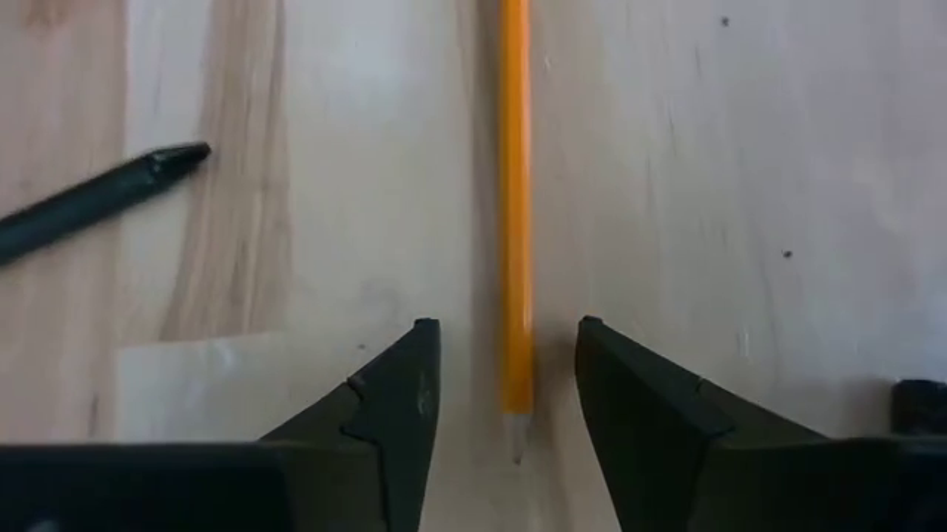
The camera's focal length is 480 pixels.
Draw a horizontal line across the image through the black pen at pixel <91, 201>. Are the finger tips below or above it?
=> below
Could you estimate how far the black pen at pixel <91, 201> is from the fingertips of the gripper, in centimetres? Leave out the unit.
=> 11
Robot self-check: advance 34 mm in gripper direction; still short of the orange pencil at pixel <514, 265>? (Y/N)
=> N
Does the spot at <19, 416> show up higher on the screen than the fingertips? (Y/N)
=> N
